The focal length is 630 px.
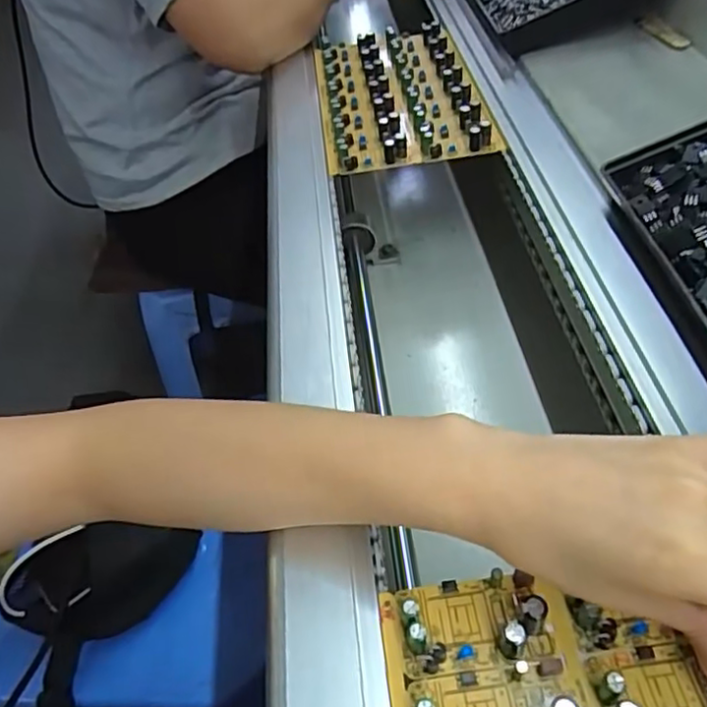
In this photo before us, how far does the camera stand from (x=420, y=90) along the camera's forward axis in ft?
1.971

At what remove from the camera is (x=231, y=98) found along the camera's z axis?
0.769m

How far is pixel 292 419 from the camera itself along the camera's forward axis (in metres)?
0.291

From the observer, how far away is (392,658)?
263 millimetres

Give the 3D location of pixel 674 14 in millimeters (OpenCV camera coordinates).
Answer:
(296, -313, 585)

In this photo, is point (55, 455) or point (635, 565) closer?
point (635, 565)

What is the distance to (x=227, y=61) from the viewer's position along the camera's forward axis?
25.22 inches

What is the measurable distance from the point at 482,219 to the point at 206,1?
0.329 m

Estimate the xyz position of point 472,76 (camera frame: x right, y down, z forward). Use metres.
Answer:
(0.110, -0.257, 0.590)

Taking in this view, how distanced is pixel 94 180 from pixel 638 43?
63.5 cm

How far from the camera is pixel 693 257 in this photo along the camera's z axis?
13.91 inches

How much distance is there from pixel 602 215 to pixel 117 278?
0.711 meters

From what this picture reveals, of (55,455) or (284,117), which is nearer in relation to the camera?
(55,455)

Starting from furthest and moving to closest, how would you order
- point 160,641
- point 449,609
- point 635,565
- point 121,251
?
point 121,251 → point 160,641 → point 449,609 → point 635,565

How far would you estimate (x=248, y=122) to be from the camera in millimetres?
778

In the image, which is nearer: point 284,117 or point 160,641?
point 160,641

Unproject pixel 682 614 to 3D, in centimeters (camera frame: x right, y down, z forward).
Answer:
(11.6, 9.2, 22.0)

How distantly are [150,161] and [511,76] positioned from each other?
1.426ft

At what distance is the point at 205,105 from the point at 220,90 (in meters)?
0.026

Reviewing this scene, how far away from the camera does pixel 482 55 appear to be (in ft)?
1.990

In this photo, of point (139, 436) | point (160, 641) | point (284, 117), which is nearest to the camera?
point (139, 436)

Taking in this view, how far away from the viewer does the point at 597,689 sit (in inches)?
9.67

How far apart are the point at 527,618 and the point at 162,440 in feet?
0.591
